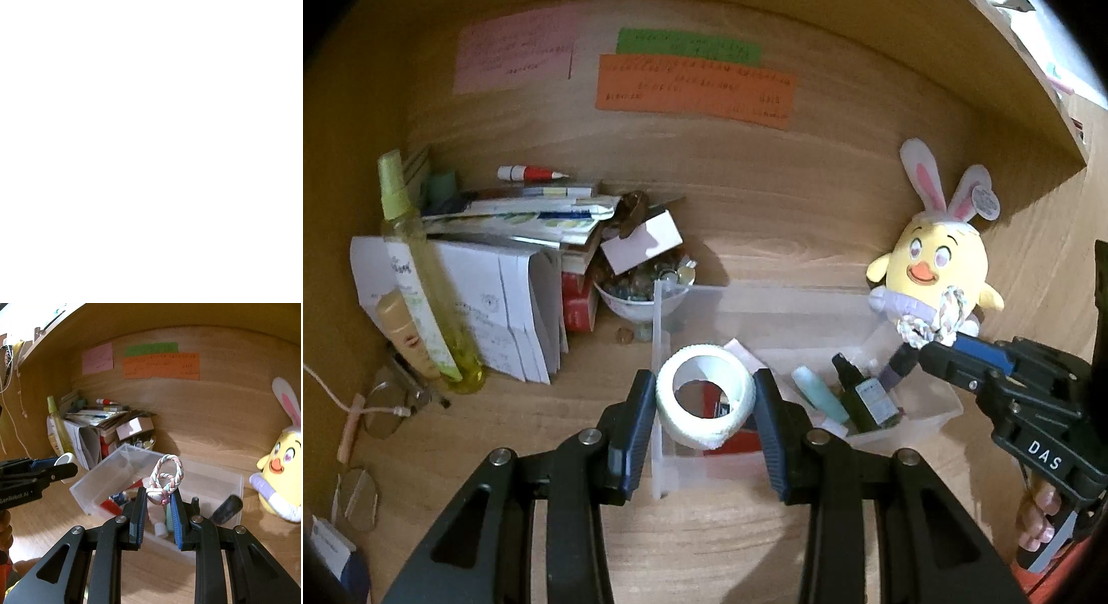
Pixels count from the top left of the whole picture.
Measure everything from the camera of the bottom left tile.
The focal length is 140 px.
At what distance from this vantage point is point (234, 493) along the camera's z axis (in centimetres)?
22.5

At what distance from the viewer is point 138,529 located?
2.90 inches

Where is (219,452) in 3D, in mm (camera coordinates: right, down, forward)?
(179, -5, 341)

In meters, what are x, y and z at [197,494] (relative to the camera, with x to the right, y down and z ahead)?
(0.100, 0.087, 0.283)

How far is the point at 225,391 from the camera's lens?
261 millimetres

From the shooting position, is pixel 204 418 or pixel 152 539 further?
pixel 204 418

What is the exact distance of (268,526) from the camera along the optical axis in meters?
0.182

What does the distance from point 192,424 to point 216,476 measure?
0.506 feet

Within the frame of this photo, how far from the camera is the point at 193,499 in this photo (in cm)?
23.7

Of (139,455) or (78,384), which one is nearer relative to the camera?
(139,455)

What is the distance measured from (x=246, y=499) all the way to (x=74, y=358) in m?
0.691

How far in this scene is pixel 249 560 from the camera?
0.040 meters

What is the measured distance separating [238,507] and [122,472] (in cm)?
25.3

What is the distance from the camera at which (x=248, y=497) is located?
25.3cm

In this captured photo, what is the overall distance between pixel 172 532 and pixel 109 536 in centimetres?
18.5

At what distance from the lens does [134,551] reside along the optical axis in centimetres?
19.2

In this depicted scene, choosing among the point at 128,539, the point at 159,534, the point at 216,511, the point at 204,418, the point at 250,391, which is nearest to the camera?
the point at 128,539
